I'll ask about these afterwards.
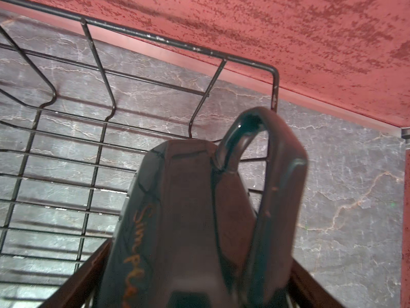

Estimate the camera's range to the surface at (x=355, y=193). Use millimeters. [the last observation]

330 millimeters

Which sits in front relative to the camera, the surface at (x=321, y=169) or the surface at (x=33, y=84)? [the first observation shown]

The surface at (x=33, y=84)

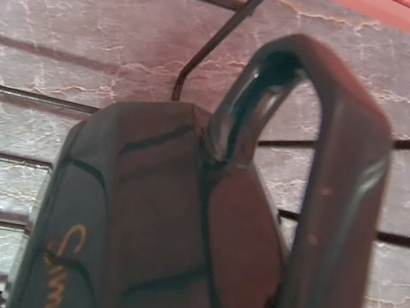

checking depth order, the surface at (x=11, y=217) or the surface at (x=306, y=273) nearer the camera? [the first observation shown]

The surface at (x=306, y=273)

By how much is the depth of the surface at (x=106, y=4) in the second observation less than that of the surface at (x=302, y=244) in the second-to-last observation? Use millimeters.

121 millimeters

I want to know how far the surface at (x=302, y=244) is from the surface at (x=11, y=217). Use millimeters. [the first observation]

400 millimeters

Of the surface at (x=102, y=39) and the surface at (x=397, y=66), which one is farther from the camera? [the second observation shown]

The surface at (x=397, y=66)

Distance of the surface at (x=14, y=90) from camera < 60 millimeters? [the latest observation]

No

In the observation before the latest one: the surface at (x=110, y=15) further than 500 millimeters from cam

No

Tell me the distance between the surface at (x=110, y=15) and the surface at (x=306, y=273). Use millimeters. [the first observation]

318 millimeters

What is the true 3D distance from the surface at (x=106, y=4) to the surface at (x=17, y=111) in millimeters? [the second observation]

68 millimeters

